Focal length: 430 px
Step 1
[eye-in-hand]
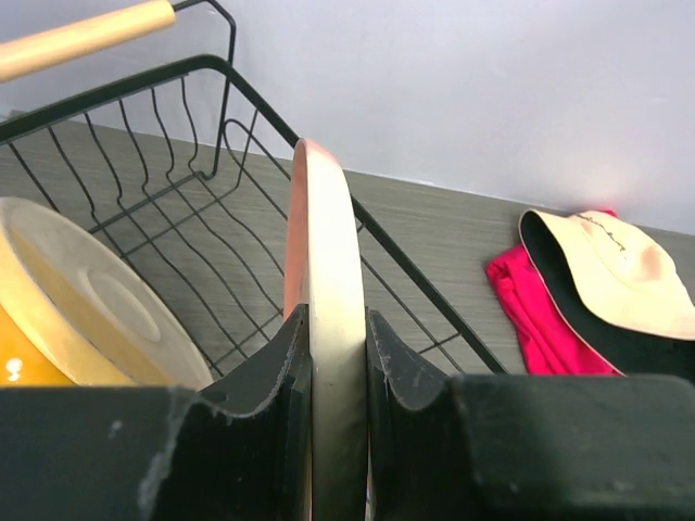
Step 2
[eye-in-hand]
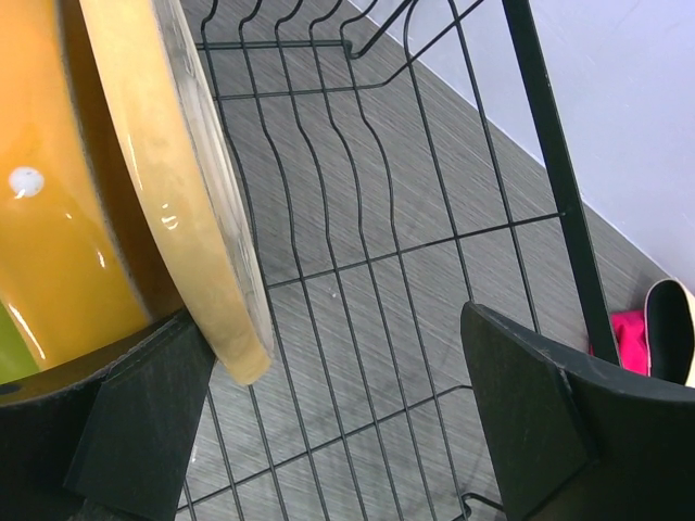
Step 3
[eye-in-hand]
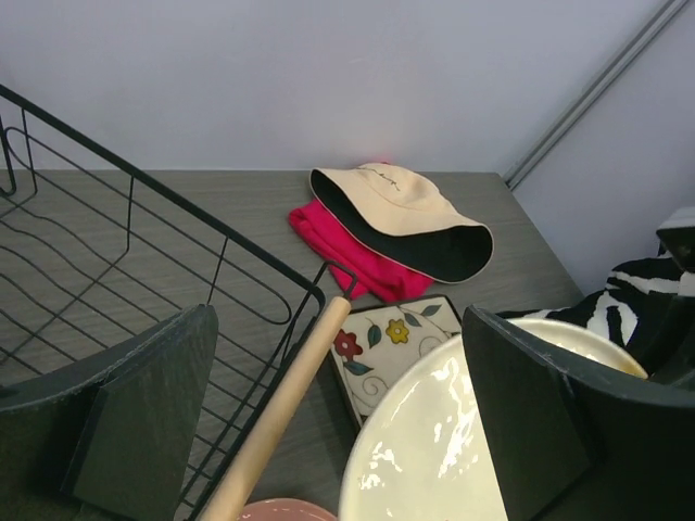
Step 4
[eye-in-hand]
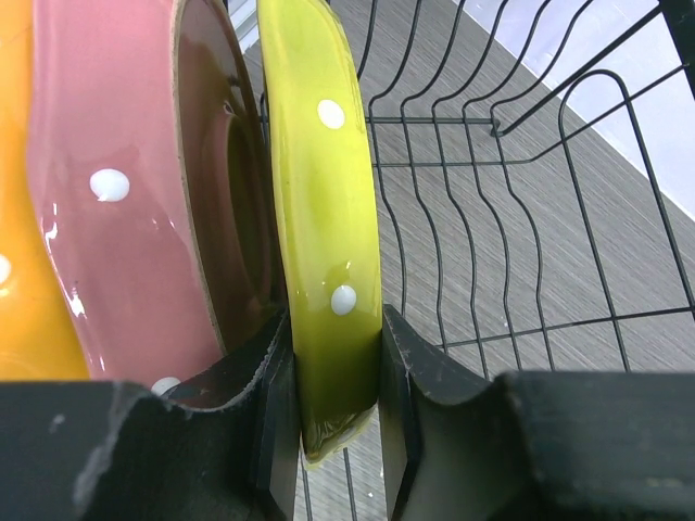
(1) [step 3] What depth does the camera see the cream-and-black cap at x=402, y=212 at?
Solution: 27.4 in
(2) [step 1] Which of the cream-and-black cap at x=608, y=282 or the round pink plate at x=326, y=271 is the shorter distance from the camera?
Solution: the round pink plate
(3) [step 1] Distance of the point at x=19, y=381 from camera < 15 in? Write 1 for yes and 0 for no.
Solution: 1
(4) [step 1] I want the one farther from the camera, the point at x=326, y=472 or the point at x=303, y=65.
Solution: the point at x=303, y=65
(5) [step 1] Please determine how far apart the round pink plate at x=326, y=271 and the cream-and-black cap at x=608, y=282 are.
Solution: 21.7 in
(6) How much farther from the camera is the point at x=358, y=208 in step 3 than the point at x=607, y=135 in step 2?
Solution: 11.7 in
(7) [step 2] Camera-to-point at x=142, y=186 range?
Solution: 3.7 in
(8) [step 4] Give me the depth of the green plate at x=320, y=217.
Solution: 4.2 in
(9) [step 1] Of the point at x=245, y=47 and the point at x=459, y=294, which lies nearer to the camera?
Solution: the point at x=245, y=47
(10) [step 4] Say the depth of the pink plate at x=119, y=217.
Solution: 3.7 in
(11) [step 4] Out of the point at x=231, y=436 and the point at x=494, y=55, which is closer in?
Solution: the point at x=231, y=436
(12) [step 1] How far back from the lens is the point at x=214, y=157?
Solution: 18.2 in
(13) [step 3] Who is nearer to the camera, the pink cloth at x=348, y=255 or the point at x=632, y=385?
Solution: the point at x=632, y=385
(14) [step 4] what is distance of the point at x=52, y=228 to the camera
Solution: 3.6 in
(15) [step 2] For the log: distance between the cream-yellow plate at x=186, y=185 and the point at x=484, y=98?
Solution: 14.4 in
